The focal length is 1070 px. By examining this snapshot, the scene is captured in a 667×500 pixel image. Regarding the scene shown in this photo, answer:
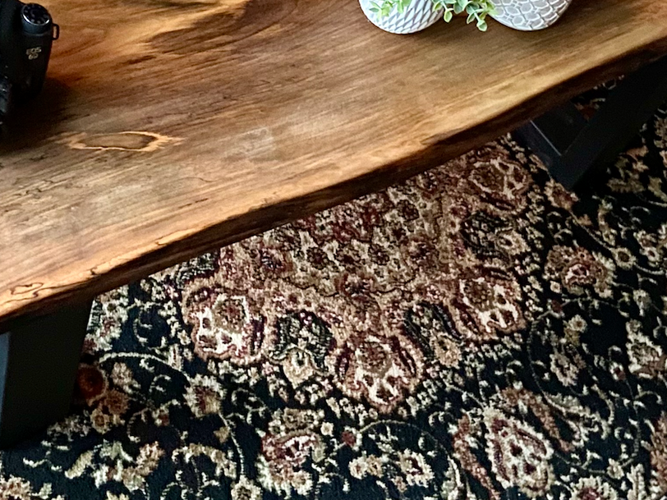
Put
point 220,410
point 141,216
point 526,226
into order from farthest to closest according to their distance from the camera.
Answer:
point 526,226 > point 220,410 > point 141,216

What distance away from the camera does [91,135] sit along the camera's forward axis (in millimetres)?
952

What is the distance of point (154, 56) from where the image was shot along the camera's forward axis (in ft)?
3.34

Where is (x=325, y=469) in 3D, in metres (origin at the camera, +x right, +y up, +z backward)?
(-0.01, -0.28, -1.44)

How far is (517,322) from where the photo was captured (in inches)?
64.3

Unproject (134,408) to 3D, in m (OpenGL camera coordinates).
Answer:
(-0.26, -0.21, -1.41)

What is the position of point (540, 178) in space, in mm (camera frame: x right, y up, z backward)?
(332, 118, -1764)

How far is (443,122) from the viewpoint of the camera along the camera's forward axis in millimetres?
1061

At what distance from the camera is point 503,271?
1663 millimetres

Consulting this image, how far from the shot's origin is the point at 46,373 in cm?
118

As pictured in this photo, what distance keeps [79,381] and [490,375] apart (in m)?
0.58

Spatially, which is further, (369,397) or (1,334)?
(369,397)

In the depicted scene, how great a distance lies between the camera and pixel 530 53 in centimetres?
114

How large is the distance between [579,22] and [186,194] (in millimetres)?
506

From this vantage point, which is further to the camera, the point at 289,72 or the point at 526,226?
the point at 526,226

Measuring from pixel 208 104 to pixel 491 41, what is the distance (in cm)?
33

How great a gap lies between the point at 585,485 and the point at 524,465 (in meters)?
0.09

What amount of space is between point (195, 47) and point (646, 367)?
94cm

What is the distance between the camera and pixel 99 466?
1362mm

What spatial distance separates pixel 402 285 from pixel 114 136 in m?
0.73

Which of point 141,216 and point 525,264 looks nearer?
point 141,216

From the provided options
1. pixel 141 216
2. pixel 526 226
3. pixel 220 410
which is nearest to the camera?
pixel 141 216

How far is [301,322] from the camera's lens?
1528 mm
